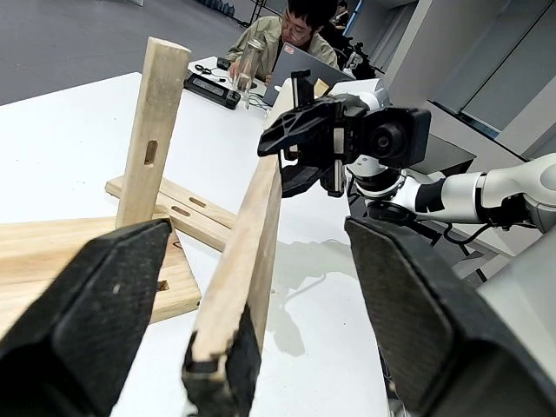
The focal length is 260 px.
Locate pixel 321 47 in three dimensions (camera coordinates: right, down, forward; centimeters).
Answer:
(19.4, -66.6, 103.8)

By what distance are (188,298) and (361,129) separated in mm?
247

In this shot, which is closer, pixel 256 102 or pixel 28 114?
pixel 28 114

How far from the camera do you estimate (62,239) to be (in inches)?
11.24

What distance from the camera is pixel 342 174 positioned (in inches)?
9.41

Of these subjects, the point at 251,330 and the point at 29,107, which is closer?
the point at 251,330

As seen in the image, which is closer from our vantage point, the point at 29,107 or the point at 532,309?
the point at 532,309

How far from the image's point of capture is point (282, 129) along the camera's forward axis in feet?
0.681

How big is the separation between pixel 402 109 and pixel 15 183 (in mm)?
455

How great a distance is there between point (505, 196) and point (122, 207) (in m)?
0.460

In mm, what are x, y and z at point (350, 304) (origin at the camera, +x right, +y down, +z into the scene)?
(124, 139, 415)

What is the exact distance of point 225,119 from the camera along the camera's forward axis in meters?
0.803

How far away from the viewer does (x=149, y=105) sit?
216 millimetres

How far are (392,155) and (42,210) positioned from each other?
400 mm

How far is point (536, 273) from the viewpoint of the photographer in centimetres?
30.3

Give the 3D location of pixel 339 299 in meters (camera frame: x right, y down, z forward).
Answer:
(0.106, 0.131, 0.415)

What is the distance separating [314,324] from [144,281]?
323 millimetres

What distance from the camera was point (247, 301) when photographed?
0.067 m

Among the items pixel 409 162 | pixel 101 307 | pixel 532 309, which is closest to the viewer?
pixel 101 307

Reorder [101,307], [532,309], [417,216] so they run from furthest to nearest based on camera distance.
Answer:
[417,216], [532,309], [101,307]

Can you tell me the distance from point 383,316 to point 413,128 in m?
0.189

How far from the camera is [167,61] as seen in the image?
20.2 cm

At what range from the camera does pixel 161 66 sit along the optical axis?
0.202 metres
